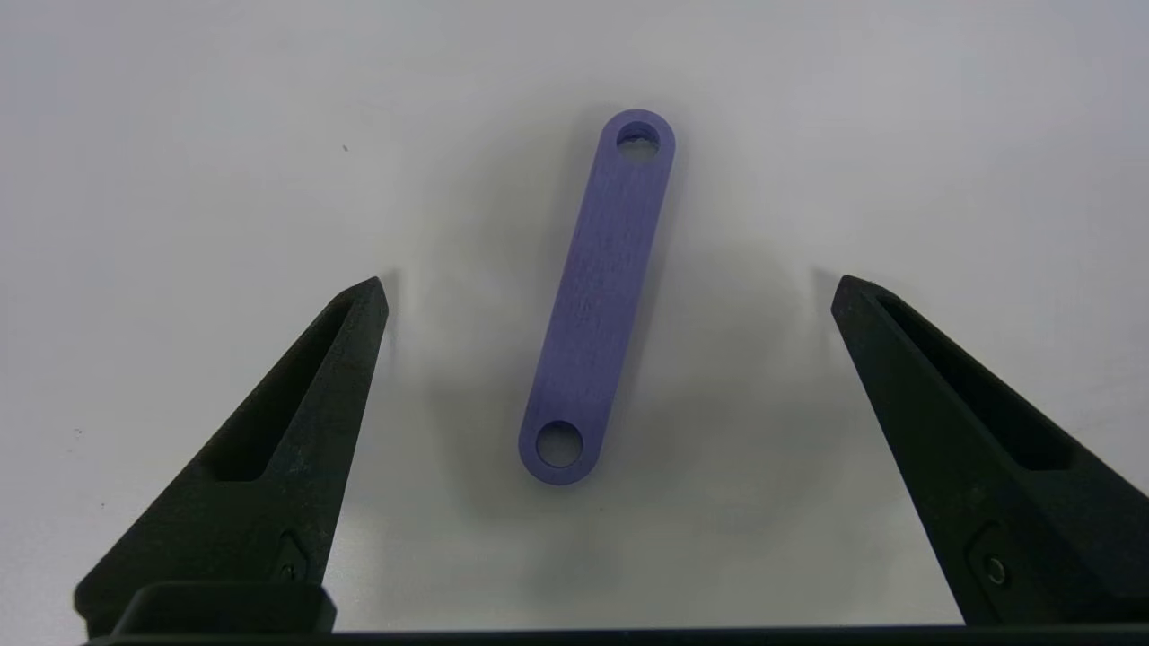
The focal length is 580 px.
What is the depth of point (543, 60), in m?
0.148
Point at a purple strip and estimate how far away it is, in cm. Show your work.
Pixel: (598, 296)
Edge pixels: (548, 484), (648, 111)
Apparent size = √((648 − 548)² + (484 − 111)²) = 386 px
True size ≈ 8.8 cm
Distance from the camera = focal length × true size / apparent size = 580 × 8.8 / 386 = 13.2 cm
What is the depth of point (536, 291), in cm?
13.6
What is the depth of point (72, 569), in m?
0.126
